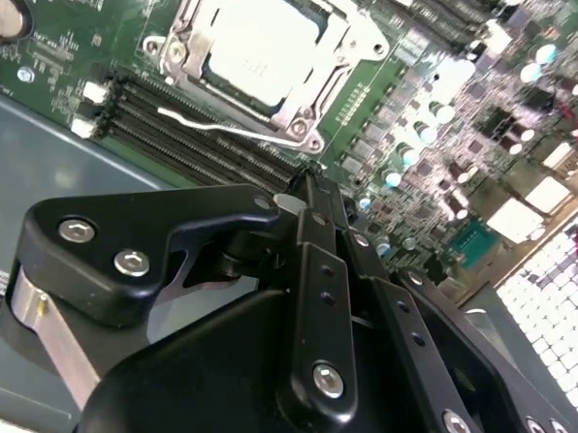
How much distance separates the camera from the spot at x=331, y=257? Tell me briefly.
Answer: It's 10.3 centimetres away.
What's the range from the camera to the spot at x=230, y=52? Tell me briefly.
Answer: That's 18.0 centimetres.
Which is further off, the cpu located at x=260, y=46 or the spot at x=86, y=287? Tell me briefly.
Answer: My answer is the cpu located at x=260, y=46.
Find the depth of the spot at x=139, y=241. Tell me briefly.
Answer: Roughly 7.9 centimetres from the viewpoint.
Say the depth of the spot at x=545, y=157. Tell me briefly.
Answer: Maybe 19.2 centimetres.
depth of the spot at x=492, y=276
Tell me briefly.
Answer: That's 20.7 centimetres.
